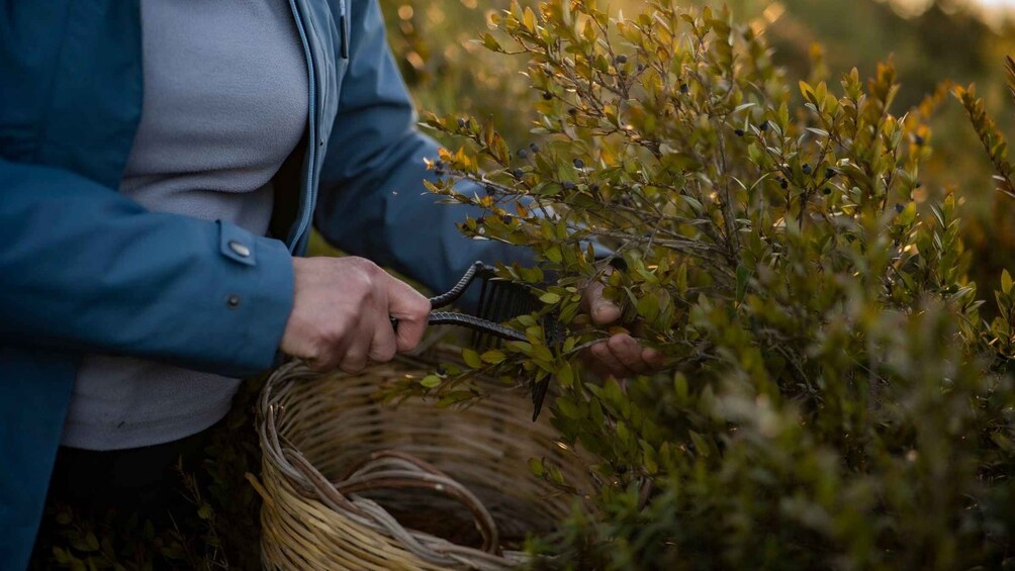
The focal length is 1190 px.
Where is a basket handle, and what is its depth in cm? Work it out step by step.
Position in the image: (420, 479)
Edge pixels: (358, 463), (496, 526)
Apparent size = √((496 − 358)² + (526 − 463)²) = 152 px
True size ≈ 13.0 cm
Depth = focal length × true size ÷ apparent size = 1190 × 13.0 ÷ 152 = 101.8 cm
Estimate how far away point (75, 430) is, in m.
0.95
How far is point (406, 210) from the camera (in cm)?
118.7
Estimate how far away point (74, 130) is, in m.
0.86
